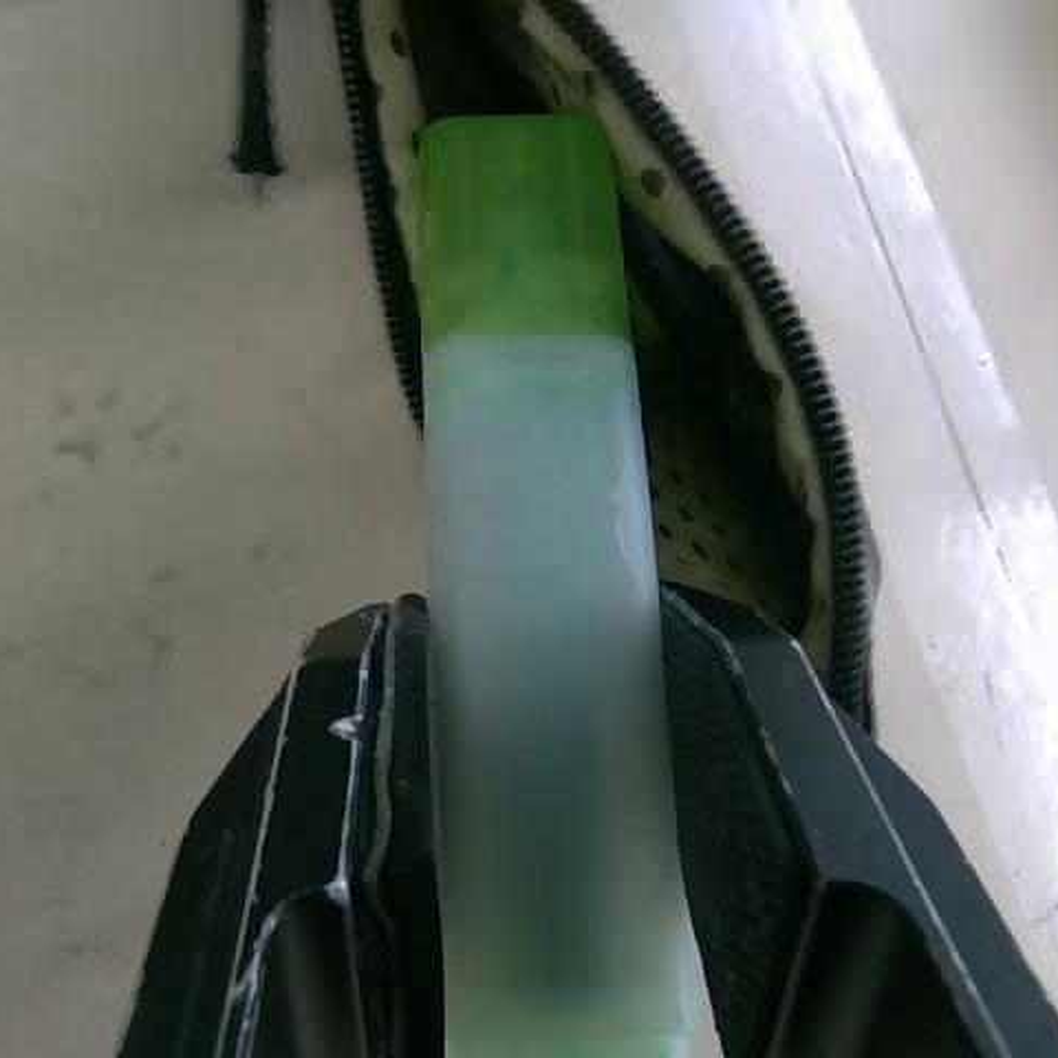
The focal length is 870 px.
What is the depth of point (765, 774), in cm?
6.3
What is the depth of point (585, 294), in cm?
9.5
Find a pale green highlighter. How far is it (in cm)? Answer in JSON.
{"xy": [567, 935], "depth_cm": 8.0}
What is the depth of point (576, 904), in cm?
8.0
